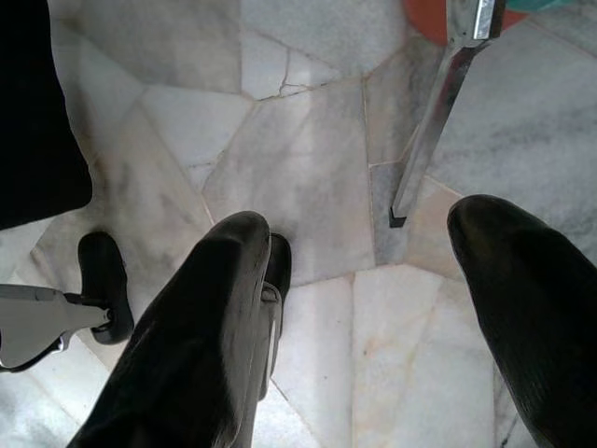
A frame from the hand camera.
distance from camera to the spot at (205, 25) (mm) = 612
distance from camera to the spot at (385, 273) (mm) = 631
distance from camera to the spot at (218, 213) (mm) = 634
distance from camera to the spot at (318, 295) (mm) = 636
distance from camera to the spot at (71, 55) (mm) = 622
distance from camera to the spot at (413, 43) (mm) = 602
